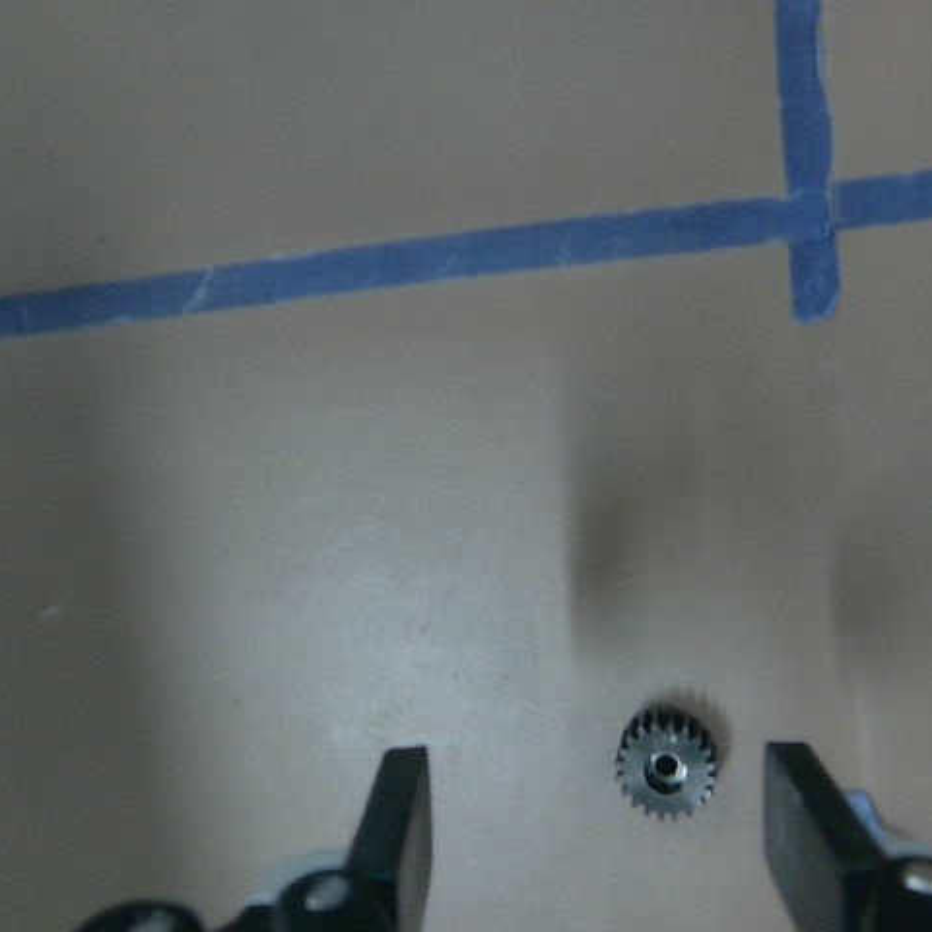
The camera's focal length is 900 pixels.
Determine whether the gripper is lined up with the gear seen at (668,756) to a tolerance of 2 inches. yes
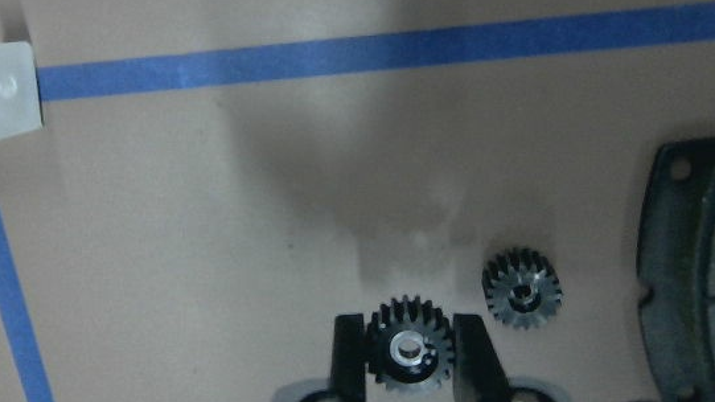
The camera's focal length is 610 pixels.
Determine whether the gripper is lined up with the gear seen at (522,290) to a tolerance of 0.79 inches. no
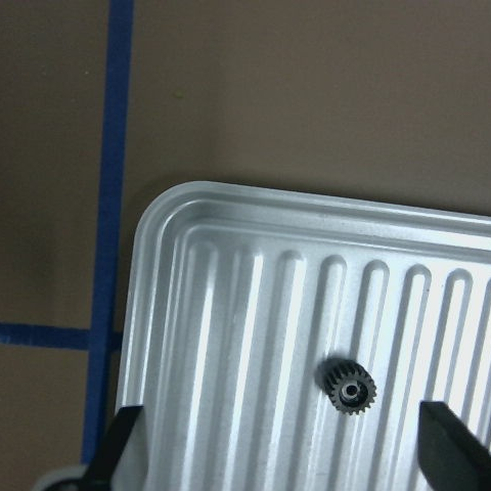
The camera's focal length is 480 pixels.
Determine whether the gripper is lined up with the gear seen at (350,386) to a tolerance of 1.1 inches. no
